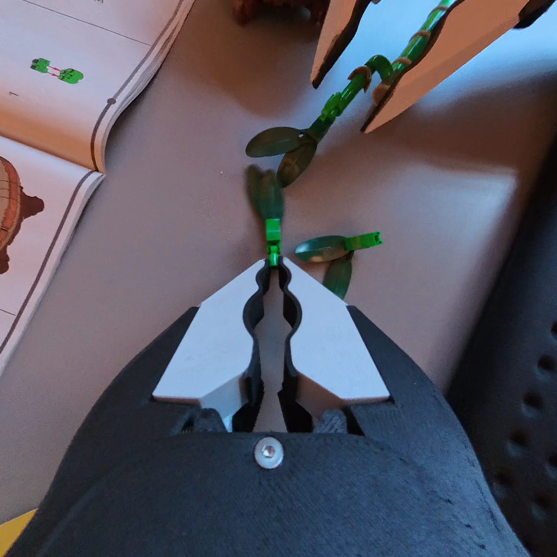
Query: Give me the direct distance from the stem @ column 354, row 86 to point column 540, row 245.
Result: 148 mm
Query: Given point column 308, row 321 and the stem @ column 354, row 86, return the one closer to the camera.
Result: point column 308, row 321
Query: Give me the depth of point column 540, row 245.
Result: 150 mm
Query: Please identify which of point column 226, row 208 and point column 388, row 426 is nearest the camera.
Result: point column 388, row 426
Query: I want to know how far point column 197, row 400 is from point column 308, row 321.
Result: 44 mm
Query: Is it the case that point column 244, row 244 lies farther from the camera than point column 197, row 400? True or false?
Result: true
